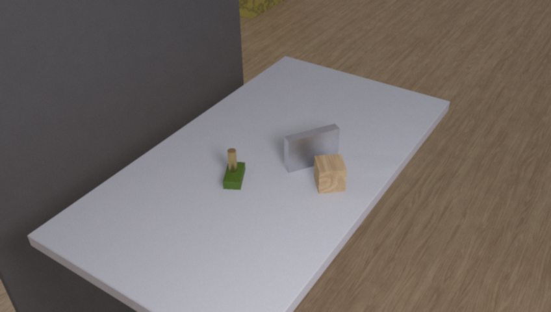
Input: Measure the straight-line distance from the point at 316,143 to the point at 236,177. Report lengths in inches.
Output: 7.2
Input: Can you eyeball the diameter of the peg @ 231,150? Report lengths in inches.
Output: 0.7
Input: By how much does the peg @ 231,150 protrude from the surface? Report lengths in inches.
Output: 2.0
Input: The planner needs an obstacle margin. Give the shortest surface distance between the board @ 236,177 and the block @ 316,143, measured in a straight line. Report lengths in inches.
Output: 3.3
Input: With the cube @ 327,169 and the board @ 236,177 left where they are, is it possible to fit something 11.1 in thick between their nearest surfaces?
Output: No.
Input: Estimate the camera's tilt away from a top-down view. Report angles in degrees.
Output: 54
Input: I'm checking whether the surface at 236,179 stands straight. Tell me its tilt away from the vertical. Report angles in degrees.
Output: 89
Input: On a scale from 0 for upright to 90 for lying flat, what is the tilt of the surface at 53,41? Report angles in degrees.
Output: 0
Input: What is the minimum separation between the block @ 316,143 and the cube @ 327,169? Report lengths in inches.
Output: 1.4
